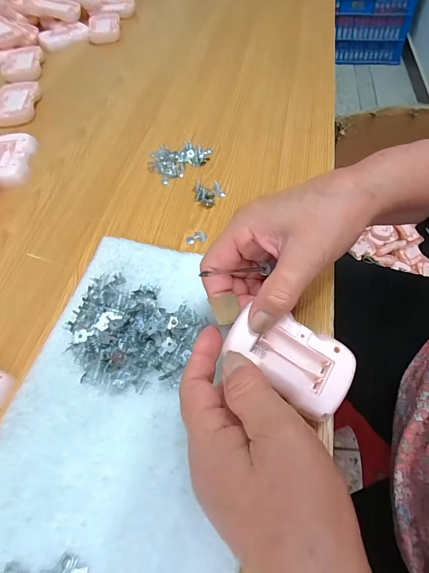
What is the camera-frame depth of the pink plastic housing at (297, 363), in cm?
22.7
